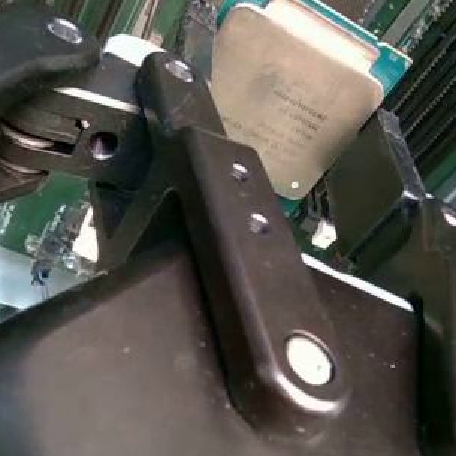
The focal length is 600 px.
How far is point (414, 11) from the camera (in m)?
0.183
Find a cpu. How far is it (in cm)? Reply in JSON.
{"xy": [299, 65], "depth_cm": 12.5}
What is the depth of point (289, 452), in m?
0.060
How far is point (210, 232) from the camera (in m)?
0.072
